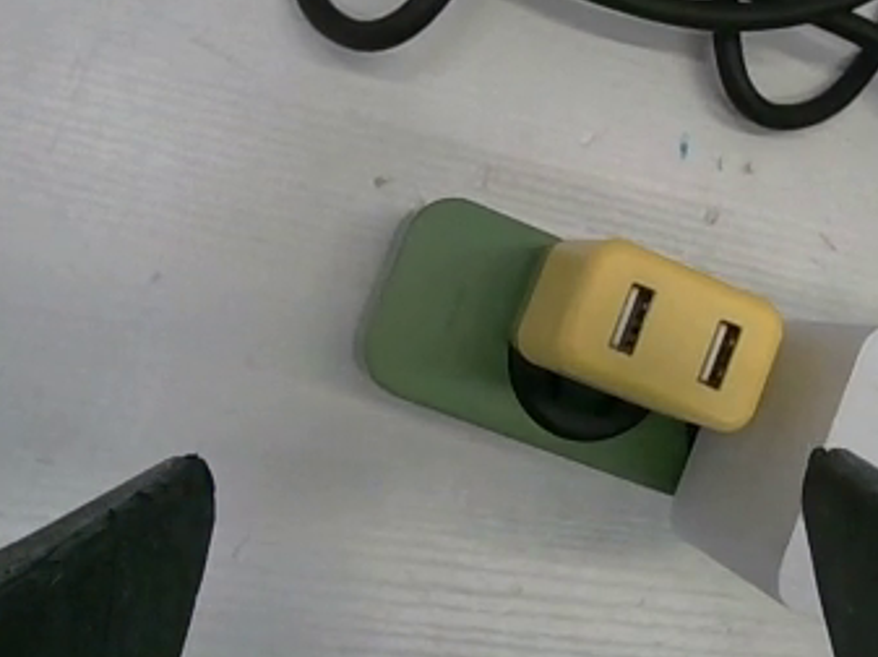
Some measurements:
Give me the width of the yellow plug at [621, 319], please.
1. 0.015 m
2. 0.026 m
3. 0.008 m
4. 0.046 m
2
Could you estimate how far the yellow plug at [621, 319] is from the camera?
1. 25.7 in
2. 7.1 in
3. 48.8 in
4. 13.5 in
2
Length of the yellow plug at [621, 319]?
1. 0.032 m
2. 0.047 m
2
